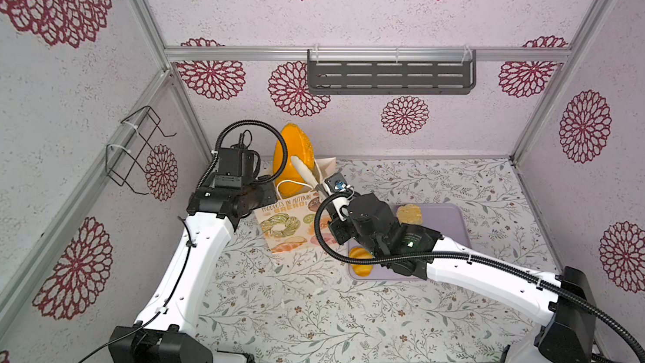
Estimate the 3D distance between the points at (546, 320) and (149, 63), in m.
1.102
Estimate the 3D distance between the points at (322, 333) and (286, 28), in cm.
83.3
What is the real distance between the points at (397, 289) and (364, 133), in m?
0.579
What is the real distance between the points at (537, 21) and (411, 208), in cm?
63.4
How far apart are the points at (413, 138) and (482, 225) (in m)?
0.407
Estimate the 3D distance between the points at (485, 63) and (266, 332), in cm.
99.7
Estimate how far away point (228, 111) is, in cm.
111.8
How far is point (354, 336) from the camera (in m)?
0.835
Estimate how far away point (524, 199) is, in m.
1.117
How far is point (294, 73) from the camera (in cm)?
101.7
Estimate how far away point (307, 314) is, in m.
0.869
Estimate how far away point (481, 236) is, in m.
1.022
